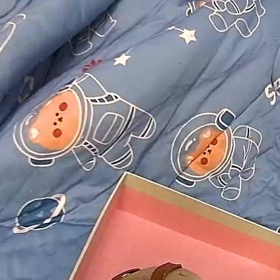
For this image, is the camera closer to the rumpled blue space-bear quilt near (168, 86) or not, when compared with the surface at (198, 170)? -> yes
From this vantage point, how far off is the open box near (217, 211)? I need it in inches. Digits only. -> 9.7
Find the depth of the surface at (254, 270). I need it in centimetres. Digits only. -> 25.8
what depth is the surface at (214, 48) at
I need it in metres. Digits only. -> 0.251
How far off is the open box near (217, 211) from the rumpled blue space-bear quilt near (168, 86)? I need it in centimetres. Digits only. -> 11.5
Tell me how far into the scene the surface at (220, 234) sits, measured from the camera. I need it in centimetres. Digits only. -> 26.2
